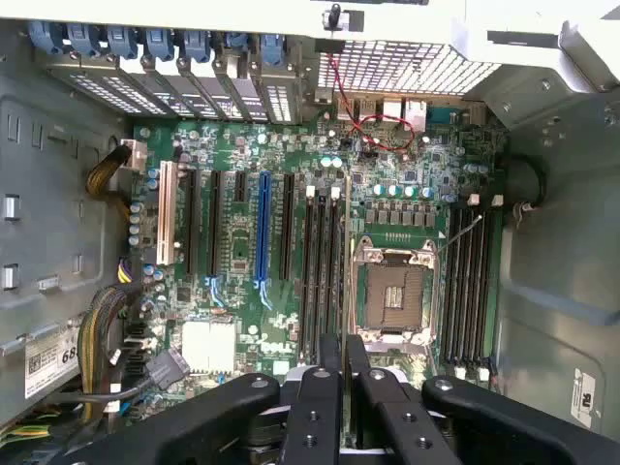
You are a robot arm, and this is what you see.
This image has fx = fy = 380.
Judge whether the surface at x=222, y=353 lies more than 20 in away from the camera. no
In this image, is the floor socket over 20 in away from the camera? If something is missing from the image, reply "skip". skip
